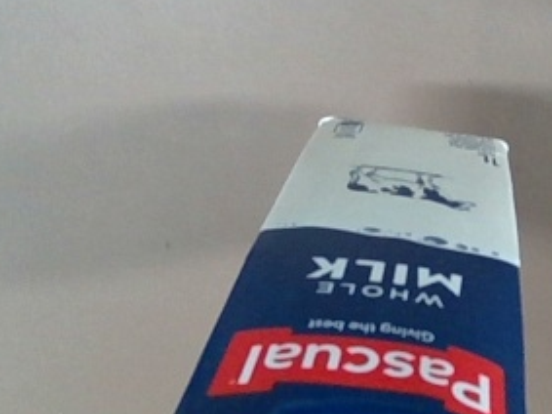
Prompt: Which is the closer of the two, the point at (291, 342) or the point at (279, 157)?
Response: point at (291, 342)

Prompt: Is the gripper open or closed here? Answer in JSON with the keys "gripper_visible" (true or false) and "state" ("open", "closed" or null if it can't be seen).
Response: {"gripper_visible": false, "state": null}

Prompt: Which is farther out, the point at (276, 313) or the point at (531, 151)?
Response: point at (531, 151)

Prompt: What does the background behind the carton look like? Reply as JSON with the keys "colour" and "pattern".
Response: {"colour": "greyish beige", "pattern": "plain"}

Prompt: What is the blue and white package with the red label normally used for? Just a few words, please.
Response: Storing and pouring milk

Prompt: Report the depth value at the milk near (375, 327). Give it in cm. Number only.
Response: 15.5

